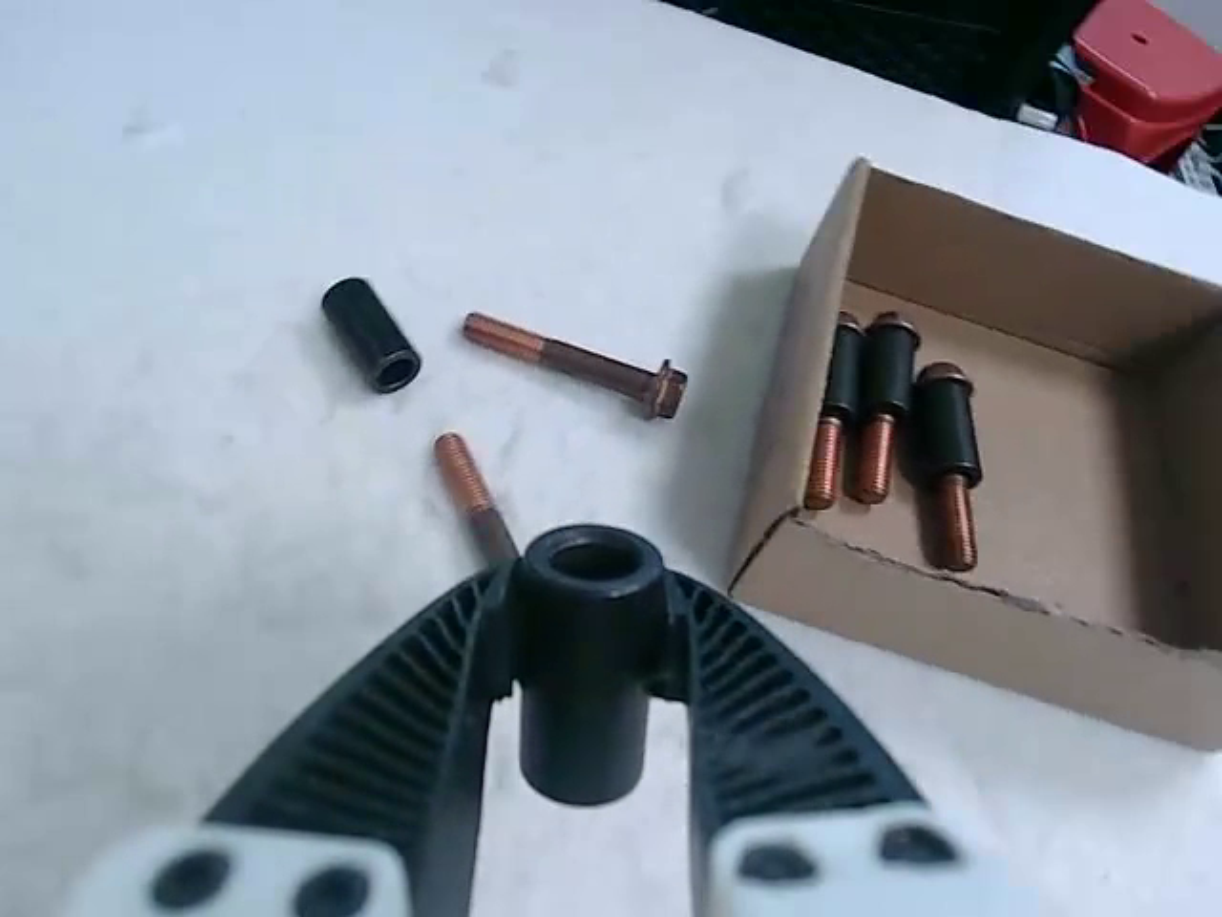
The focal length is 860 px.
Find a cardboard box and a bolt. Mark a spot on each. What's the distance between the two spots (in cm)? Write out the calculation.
Cardboard box: pixel (1138, 524), depth: about 28.8 cm
Bolt: pixel (659, 390), depth: about 26.7 cm
Gap across the image: about 16.6 cm
Depth gap = 28.8 - 26.7 = 2.1 cm
Distance = sqrt(gap across the image^2 + depth gap^2) = sqrt(16.6^2 + 2.1^2) = 16.7 cm
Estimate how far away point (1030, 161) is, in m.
0.409
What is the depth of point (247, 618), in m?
0.219
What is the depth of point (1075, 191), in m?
0.402
